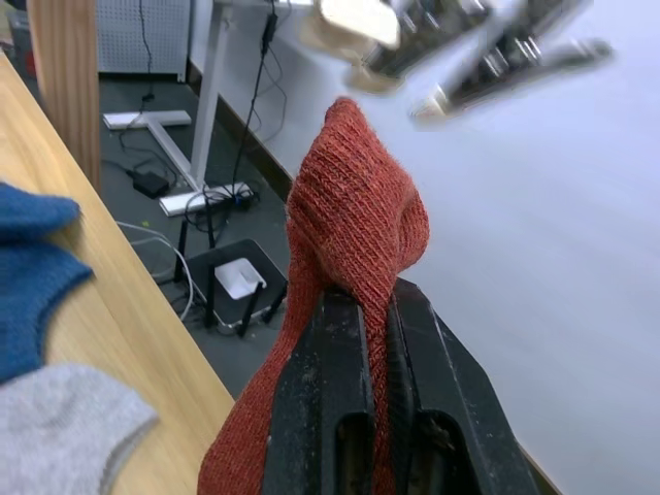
Now determine: the point at [256, 397] or the point at [300, 391], which is farther from the camera?
The point at [256, 397].

Estimate the camera's range to the point at [69, 267]. (in metres)
About 0.251 m.

Which lies at the greater depth: the point at [83, 468] or the point at [102, 245]?
The point at [102, 245].

Give an estimate of the distance between the point at [169, 202] and the point at [300, 391]. (in metres)
About 1.220 m.

Let me know the depth of the point at [169, 202]. (in metres)
About 1.177 m.

What's the z-distance of the point at [71, 182] from the camera (metres)?
About 0.309 m.

How distant is the point at [69, 267] from the point at [256, 397] (metres)?
About 0.217 m.

